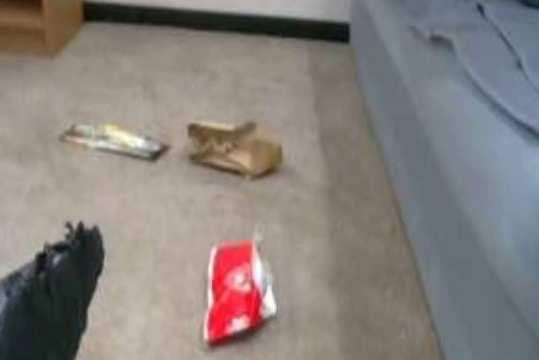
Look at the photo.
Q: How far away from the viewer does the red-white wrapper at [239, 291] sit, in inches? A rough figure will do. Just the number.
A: 32
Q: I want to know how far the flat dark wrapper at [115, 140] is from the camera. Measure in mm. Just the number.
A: 1183
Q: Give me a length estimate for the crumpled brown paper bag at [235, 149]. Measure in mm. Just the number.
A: 176
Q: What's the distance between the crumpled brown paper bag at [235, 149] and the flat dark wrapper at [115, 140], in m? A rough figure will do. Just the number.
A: 0.25
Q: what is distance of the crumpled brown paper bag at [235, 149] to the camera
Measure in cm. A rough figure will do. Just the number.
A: 113
